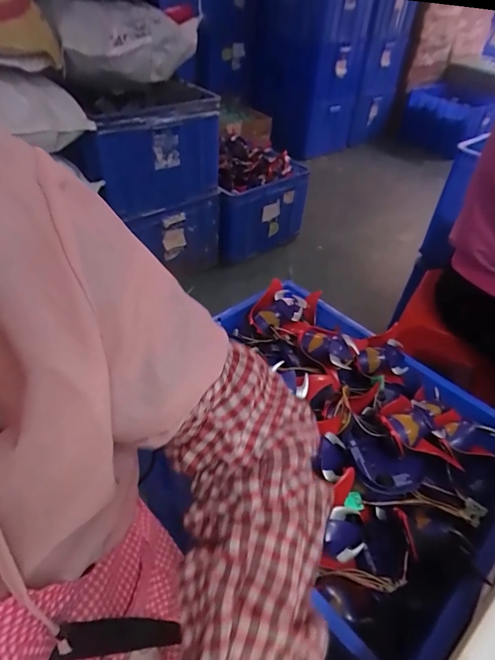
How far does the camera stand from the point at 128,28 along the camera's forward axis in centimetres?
110.2

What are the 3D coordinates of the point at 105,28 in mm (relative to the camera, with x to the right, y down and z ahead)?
(-365, -772, 1053)

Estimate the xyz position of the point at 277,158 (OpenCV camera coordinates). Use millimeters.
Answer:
(124, -698, 1653)

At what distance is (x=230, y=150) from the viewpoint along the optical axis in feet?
5.52

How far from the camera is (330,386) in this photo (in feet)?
1.89

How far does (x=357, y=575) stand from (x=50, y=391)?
40.5 centimetres

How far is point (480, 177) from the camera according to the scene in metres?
0.81

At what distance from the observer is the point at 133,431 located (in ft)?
0.80

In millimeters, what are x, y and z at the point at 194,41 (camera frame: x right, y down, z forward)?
(-153, -833, 1182)

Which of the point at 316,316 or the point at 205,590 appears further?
the point at 316,316

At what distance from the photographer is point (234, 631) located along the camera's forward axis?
0.695ft

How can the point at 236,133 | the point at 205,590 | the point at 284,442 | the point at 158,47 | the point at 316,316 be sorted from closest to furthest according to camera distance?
the point at 205,590 → the point at 284,442 → the point at 316,316 → the point at 158,47 → the point at 236,133

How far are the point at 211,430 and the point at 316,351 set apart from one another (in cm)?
37.8

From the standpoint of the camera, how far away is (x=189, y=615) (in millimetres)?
240

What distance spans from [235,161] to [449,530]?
1465 mm

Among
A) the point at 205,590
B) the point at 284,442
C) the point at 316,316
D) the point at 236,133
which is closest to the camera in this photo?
the point at 205,590

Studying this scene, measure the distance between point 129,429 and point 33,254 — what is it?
0.388 feet

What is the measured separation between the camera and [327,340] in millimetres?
618

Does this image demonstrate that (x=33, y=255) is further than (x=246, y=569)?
No

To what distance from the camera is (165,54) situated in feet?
3.61

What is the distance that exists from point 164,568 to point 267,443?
250 millimetres

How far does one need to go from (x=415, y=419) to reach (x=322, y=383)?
0.415ft

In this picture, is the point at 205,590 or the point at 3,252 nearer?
the point at 3,252
